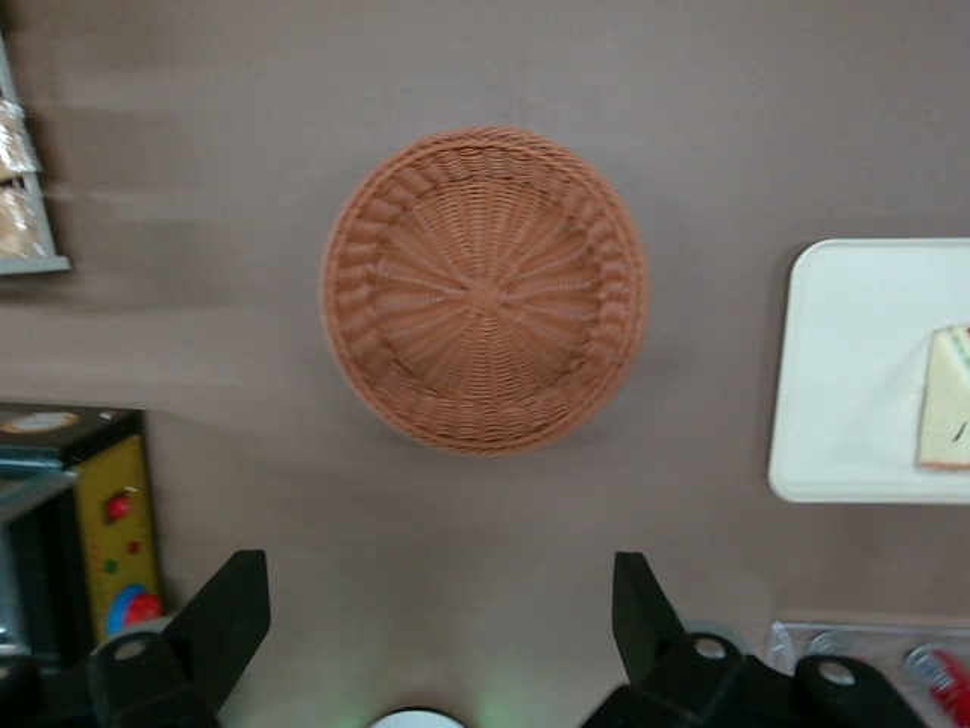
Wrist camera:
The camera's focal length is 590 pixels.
[INFO] pre-approach fingertip alignment for the basket at pixel column 485, row 290 (cm): 1 to the right, then 6 up
[INFO] the basket at pixel column 485, row 290 ahead of fingertips along the gripper's axis (cm): 42
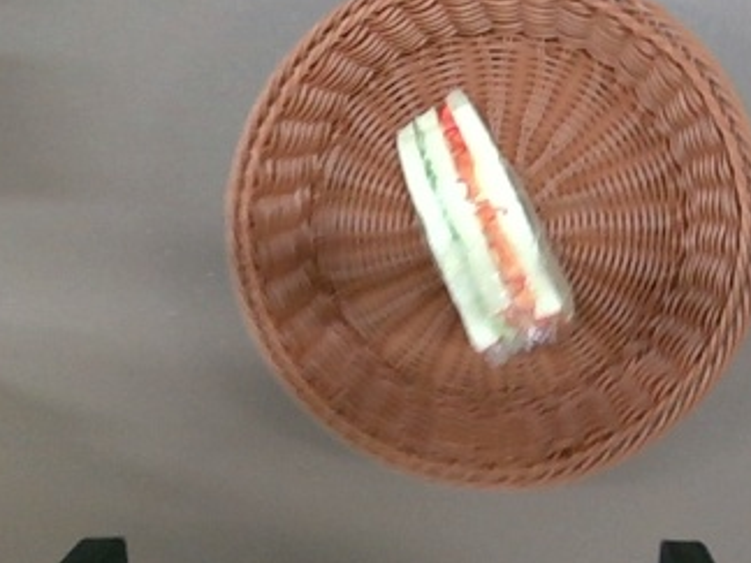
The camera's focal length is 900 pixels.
[INFO] the round reddish-brown basket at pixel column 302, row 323 ahead of fingertips along the gripper's axis (cm): 36
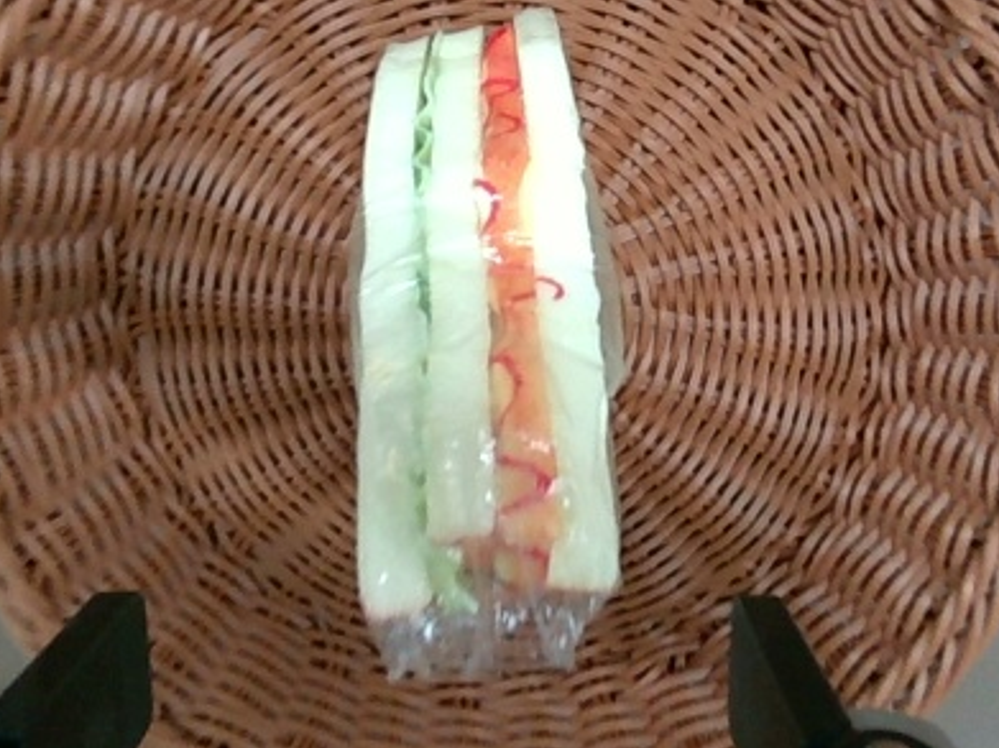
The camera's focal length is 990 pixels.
[INFO] the sandwich at pixel column 481, row 343 ahead of fingertips along the gripper's axis (cm): 3
